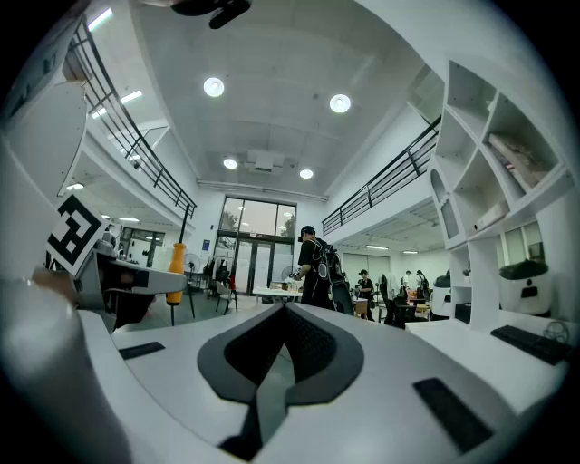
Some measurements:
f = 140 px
Please tell me whether the orange handle @ column 177, row 268 or the surface at column 227, row 198 is farther from the camera.
The more distant is the surface at column 227, row 198.

Range to the surface at column 341, row 118?
It's roughly 3.18 meters from the lens.

What's the range from the camera to the surface at column 399, row 276?
4.74 meters, roughly.

Of the surface at column 250, row 130 and the surface at column 198, row 224, is the latter farther from the camera?
Yes

Camera distance of the surface at column 380, row 139?
It's roughly 3.12 meters from the lens.

depth of the surface at column 401, row 148
Close to 2.41 meters.

I want to know how far the surface at column 227, row 198 is from the orange handle @ column 177, row 268.
It comes to 6.59 meters.

